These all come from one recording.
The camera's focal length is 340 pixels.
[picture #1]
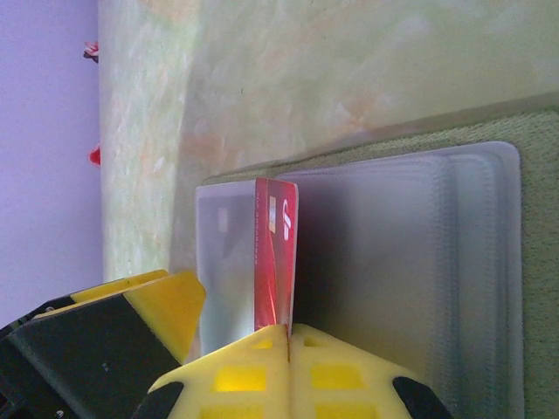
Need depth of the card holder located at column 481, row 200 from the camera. Somewhere near 72 millimetres.
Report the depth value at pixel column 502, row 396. Close to 69 millimetres.
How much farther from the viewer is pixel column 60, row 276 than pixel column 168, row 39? Close to 321 millimetres.
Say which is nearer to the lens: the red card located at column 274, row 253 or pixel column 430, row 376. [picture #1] The nearer one is pixel column 430, row 376.
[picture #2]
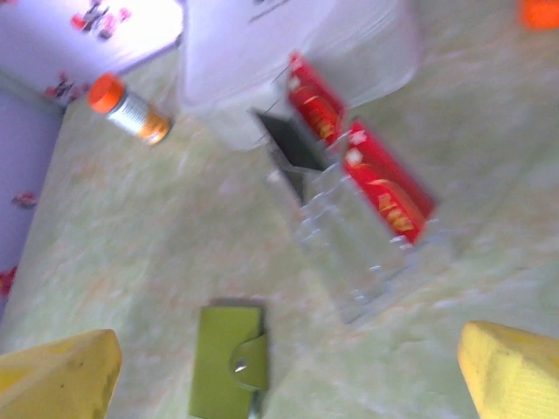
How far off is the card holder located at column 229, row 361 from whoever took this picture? I'd estimate 326 millimetres.
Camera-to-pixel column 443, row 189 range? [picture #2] Its depth is about 299 millimetres.
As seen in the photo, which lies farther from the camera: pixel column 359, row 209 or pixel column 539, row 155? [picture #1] Pixel column 359, row 209 lies farther out.
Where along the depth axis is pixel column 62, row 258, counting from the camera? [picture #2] 563 millimetres, roughly.
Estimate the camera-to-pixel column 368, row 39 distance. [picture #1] Maybe 95 millimetres.
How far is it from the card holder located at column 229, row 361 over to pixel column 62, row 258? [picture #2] Around 401 millimetres.
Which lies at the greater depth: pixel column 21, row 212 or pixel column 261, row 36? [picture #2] It's pixel column 21, row 212.
